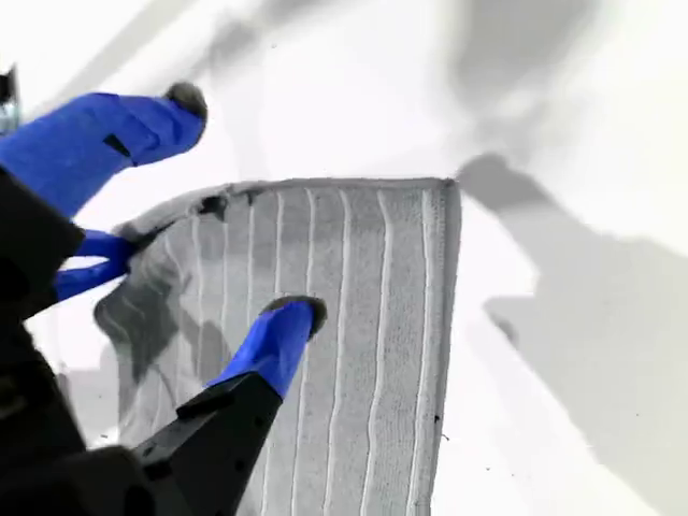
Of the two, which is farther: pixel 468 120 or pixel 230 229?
pixel 230 229

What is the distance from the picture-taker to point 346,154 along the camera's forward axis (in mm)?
198

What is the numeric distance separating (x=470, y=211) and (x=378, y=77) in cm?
6.2

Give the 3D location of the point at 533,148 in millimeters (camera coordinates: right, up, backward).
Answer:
(59, 35, -155)

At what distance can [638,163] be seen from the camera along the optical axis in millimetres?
139

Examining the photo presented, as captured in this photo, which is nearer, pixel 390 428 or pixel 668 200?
pixel 668 200

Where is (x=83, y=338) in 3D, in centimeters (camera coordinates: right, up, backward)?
(-20.1, -6.1, -37.2)

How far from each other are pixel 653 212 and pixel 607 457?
78 mm

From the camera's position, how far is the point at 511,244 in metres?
0.16

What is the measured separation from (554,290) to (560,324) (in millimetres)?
11

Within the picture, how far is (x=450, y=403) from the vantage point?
18.5cm

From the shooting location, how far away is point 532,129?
0.15 meters

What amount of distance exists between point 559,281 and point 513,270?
15 millimetres

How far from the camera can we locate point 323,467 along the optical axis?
0.23m

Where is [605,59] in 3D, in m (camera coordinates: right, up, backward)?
(0.074, 0.057, -0.140)

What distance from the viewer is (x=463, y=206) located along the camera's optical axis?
17.0cm

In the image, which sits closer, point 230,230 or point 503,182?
point 503,182

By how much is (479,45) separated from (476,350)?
0.10 meters

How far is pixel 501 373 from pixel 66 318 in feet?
1.15

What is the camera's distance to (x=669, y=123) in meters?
0.13

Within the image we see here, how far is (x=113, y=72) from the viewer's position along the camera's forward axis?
297mm
